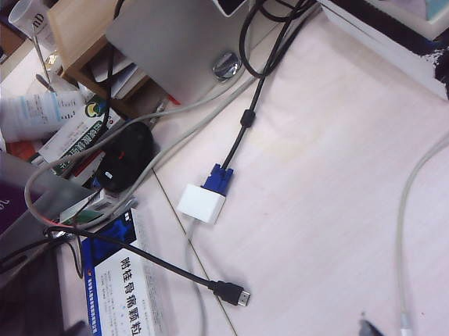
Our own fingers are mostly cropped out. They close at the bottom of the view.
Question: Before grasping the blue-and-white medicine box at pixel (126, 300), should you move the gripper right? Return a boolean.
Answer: false

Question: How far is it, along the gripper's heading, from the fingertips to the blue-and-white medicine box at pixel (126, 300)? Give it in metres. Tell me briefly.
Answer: Close to 0.250 meters.

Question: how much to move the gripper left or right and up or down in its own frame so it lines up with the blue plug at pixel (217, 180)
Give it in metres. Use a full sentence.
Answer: Move the gripper 0.044 meters to the left and 0.131 meters down.

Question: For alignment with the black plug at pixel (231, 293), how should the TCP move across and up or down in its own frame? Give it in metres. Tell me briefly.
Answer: It's 0.021 meters to the left and 0.206 meters down.

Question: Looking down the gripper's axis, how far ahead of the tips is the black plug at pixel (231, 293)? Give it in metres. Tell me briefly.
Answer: That'd be 0.216 meters.

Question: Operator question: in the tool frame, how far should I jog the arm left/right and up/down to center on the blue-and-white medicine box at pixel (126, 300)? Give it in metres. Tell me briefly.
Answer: Move 0.153 meters to the left and 0.252 meters down.

